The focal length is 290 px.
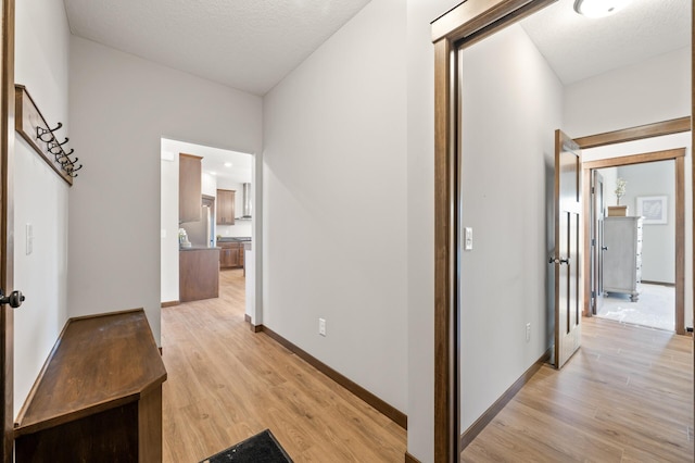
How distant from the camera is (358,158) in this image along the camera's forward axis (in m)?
2.09

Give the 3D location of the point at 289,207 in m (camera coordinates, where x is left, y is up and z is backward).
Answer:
(0.57, 0.24, -2.90)

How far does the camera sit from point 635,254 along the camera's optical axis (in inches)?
157

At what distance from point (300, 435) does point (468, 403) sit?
0.97 m

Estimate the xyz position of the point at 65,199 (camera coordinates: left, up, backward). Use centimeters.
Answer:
(207, 24, -216)

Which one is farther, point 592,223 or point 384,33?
point 592,223

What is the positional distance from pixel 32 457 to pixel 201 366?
5.08ft

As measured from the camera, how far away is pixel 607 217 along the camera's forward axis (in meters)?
4.12

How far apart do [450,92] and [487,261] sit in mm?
966

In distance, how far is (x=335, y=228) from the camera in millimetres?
2320

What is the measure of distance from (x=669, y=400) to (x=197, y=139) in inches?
168

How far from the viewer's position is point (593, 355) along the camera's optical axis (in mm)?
2605

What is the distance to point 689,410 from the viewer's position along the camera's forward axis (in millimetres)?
1859

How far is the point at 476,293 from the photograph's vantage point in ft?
5.35

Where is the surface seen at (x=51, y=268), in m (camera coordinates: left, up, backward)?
(1.64, -0.21, -1.63)

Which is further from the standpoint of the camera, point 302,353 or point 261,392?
point 302,353

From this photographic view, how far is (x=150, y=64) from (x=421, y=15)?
102 inches

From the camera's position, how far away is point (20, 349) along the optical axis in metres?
1.05

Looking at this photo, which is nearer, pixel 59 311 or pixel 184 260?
pixel 59 311

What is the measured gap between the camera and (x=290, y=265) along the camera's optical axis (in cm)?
288

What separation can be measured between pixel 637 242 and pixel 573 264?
2360 mm

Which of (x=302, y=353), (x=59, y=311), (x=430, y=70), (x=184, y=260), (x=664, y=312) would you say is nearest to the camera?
(x=430, y=70)

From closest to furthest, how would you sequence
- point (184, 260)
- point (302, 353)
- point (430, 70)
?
point (430, 70), point (302, 353), point (184, 260)
